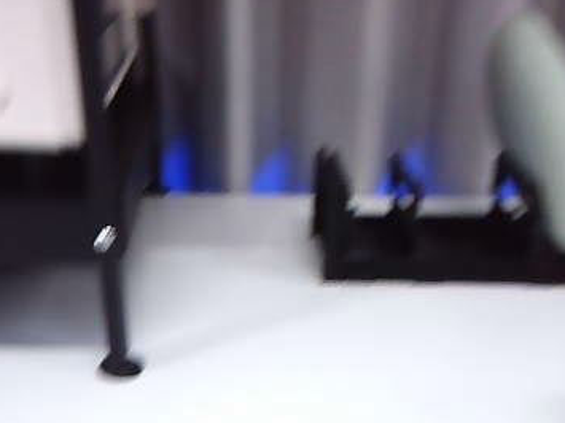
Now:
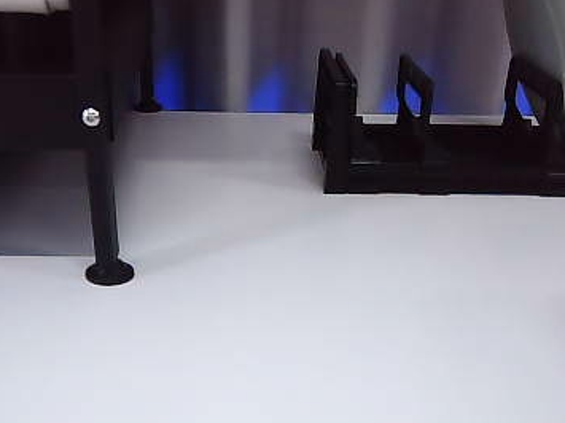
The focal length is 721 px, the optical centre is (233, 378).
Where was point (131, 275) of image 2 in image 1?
[142, 367]
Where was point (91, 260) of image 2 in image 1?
[104, 353]
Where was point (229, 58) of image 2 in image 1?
[234, 146]
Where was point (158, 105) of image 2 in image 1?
[165, 189]
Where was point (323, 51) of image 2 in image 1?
[319, 153]
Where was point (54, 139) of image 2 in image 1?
[71, 252]
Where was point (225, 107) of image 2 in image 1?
[229, 185]
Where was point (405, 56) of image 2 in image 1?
[396, 155]
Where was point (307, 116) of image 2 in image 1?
[308, 202]
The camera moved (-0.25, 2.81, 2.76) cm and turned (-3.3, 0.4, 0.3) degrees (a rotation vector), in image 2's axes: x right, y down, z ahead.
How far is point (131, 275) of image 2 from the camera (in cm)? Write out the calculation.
Match in image 1: (142, 367)
Lens distortion: small
With the camera's turn undone = (142, 367) rotated by (3.3, -0.4, -0.3) degrees = (136, 326)
Shift in y = 326 - 275 = 51 px
Pixels from centre = 326 - 378 = -52 px
Depth = (focal length * move down - pixels from centre * move ahead) / shift = (721 * 2.81 - (-52) * 2.76) / 51 = (2026.01 - (-143.52)) / 51 = 2169.53 / 51 = 42.5 cm
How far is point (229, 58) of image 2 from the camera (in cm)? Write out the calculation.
Match in image 1: (234, 146)
Lens distortion: small
With the camera's turn undone = (234, 146) rotated by (3.3, -0.4, -0.3) degrees = (228, 99)
Shift in y = 99 - 58 = 41 px
Pixels from centre = 99 - 378 = -279 px
Depth = (focal length * move down - pixels from centre * move ahead) / shift = (721 * 2.81 - (-279) * 2.76) / 41 = (2026.01 - (-770.04)) / 41 = 2796.05 / 41 = 68.2 cm
